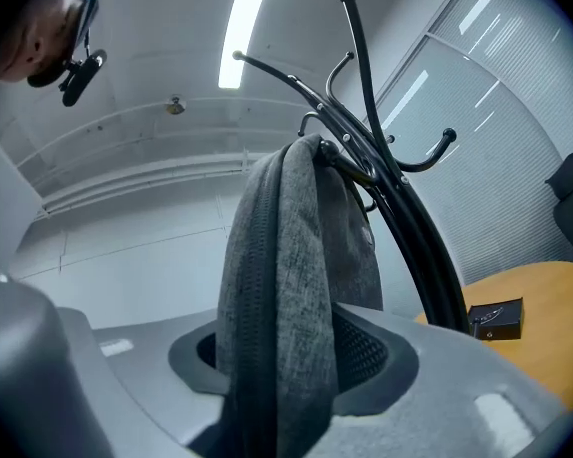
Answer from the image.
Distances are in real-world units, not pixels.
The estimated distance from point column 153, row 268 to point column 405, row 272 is 2472 millimeters.
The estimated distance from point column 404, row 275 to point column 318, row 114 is 1510 millimeters.
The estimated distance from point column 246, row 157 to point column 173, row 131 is 1060 millimeters.
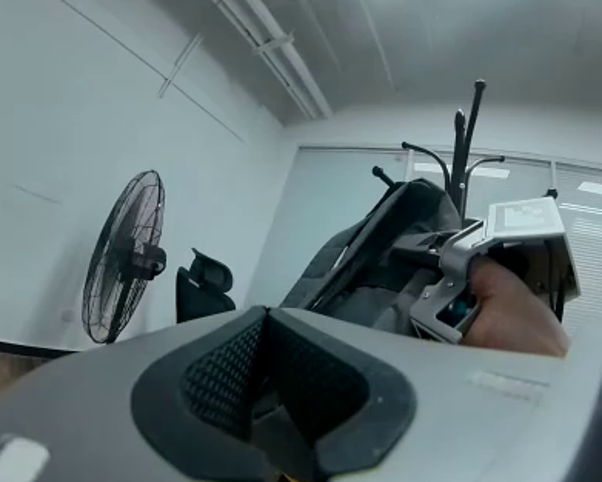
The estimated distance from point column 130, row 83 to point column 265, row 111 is 1287 millimeters.
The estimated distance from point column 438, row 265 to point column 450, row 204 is 123 millimeters.
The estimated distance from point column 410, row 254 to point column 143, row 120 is 1589 millimeters.
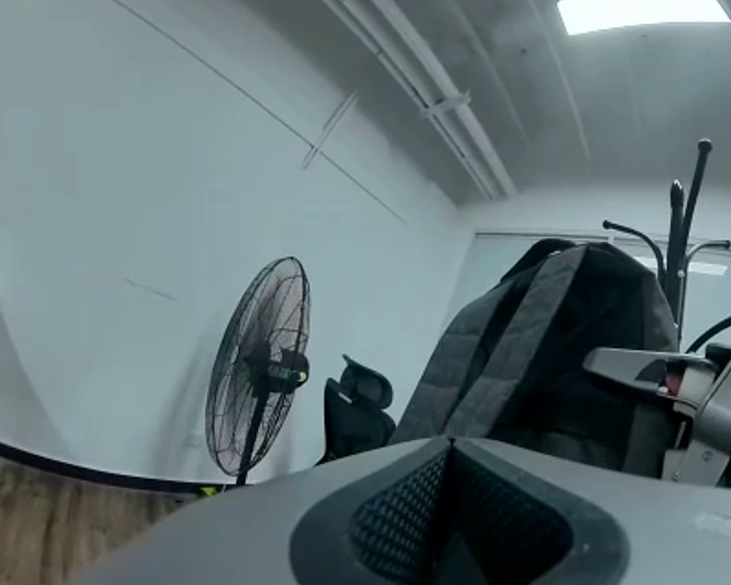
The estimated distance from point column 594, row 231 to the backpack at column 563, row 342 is 1715 millimeters.
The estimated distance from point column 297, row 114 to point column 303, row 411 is 1733 millimeters.
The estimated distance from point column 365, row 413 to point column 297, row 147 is 1398 millimeters.
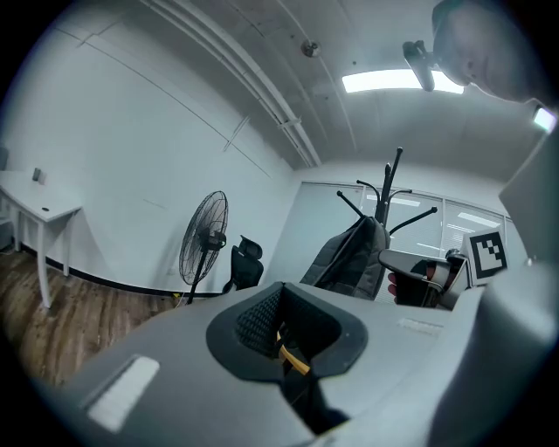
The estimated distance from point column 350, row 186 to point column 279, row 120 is 1331 millimeters.
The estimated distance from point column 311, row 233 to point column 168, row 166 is 1895 millimeters.
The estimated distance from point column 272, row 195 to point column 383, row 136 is 2108 millimeters.
